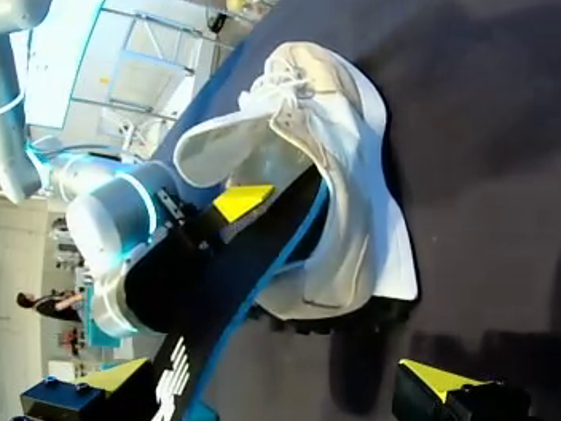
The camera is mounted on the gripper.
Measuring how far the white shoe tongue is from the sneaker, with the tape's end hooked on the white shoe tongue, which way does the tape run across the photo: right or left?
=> Right
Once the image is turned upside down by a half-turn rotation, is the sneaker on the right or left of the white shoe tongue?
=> Left
